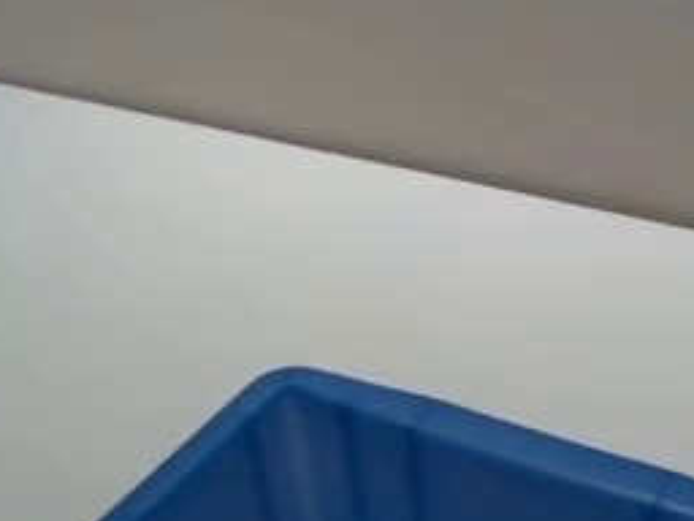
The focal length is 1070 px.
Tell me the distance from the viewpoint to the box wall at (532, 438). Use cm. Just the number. 29.4
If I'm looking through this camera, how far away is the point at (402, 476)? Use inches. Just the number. 12.5
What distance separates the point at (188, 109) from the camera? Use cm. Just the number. 68.8
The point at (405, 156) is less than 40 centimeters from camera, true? no
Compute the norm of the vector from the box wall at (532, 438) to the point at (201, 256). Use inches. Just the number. 11.0
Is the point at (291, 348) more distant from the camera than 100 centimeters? no
